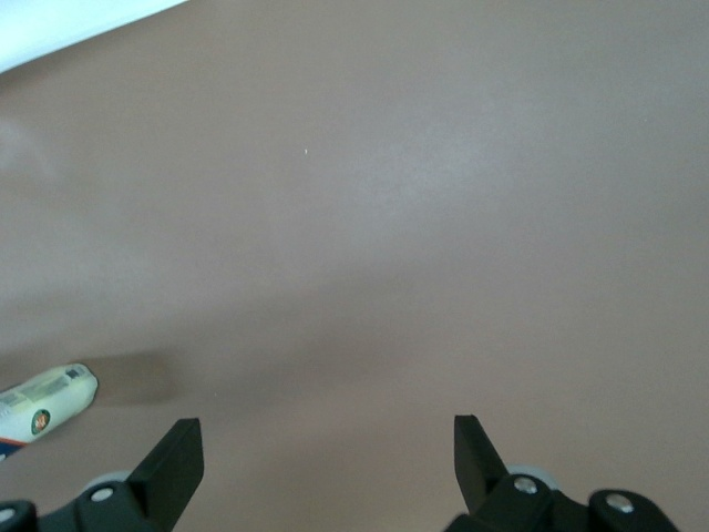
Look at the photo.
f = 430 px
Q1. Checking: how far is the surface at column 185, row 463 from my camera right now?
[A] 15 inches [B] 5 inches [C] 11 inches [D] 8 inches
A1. [B] 5 inches

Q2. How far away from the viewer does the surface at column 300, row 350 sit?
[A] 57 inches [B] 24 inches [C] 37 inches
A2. [B] 24 inches

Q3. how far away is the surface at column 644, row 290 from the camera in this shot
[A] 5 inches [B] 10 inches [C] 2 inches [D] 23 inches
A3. [D] 23 inches

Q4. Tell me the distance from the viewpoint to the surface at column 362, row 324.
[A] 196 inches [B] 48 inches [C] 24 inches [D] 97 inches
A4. [C] 24 inches

